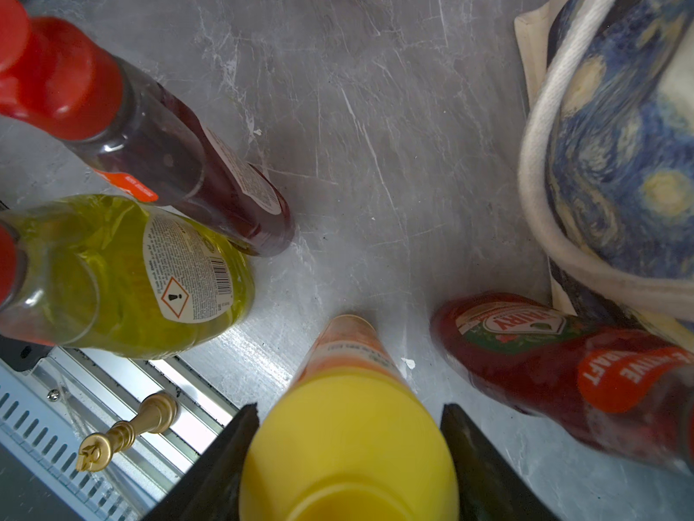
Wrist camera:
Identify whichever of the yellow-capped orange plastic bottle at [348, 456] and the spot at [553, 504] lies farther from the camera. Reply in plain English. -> The spot at [553, 504].
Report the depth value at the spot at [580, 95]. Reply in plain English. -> Roughly 16.4 cm.
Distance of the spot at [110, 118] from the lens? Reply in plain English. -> Looks like 9.4 cm.
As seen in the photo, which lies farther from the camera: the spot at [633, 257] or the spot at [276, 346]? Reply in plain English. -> Farther: the spot at [276, 346]
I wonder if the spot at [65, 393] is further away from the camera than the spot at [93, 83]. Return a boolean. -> True
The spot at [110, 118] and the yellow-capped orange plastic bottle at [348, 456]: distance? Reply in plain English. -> 11.6 cm or so.
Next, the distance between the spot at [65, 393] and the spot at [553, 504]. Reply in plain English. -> Straight line: 44.3 cm.
